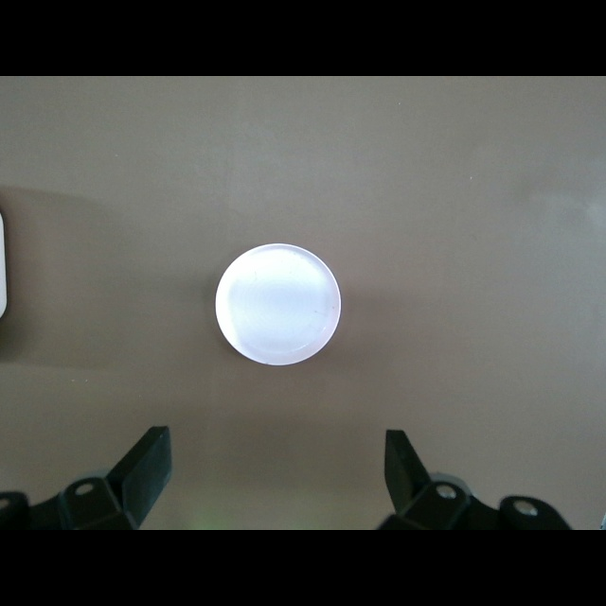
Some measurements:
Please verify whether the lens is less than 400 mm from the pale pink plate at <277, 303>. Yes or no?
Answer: No.
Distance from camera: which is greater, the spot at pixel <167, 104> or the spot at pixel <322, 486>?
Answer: The spot at pixel <322, 486>.
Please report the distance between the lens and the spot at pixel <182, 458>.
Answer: 607 mm.
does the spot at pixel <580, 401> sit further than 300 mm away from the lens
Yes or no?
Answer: Yes.
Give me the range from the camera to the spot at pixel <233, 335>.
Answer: 559 mm.
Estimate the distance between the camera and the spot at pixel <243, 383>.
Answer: 586 mm.
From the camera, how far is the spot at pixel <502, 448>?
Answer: 643 mm.
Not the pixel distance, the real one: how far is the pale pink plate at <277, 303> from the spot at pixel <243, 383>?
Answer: 142 mm.
